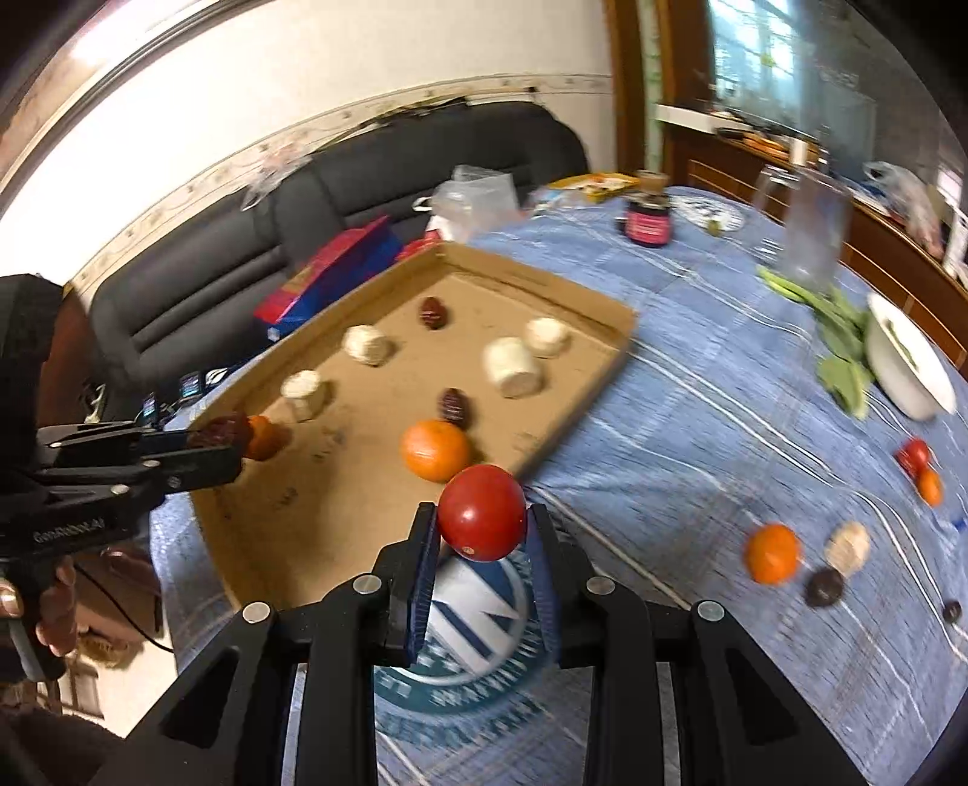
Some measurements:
Of the two upright gridlines in a rule-of-thirds overlay, which one, left or right, is more distant from the blue checked cloth located at x=717, y=435? Answer: Left.
Suppose the left side of the image were blacked out. Would the part of the blue checked cloth located at x=717, y=435 be hidden? Answer: No.
